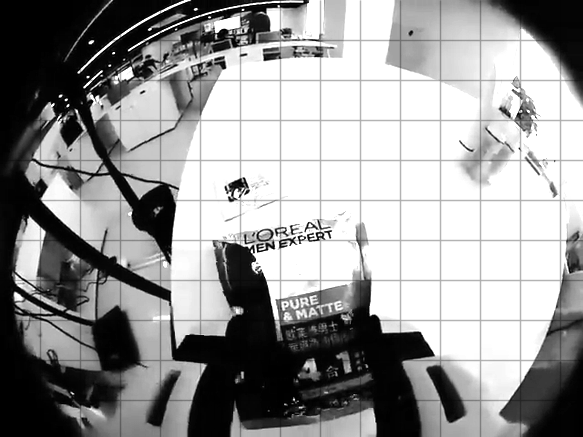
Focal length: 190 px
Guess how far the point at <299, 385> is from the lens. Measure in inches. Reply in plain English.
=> Looks like 3.3 in.
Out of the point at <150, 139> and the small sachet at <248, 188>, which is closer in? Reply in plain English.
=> The small sachet at <248, 188> is closer.
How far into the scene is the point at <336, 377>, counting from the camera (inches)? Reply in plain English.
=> It's about 3.3 in away.
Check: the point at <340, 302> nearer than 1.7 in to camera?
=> No.
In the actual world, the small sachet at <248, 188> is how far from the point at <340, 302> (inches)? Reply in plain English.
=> Around 4.8 in, point to point.
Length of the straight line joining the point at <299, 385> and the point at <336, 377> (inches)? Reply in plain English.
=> My estimate is 0.8 in.
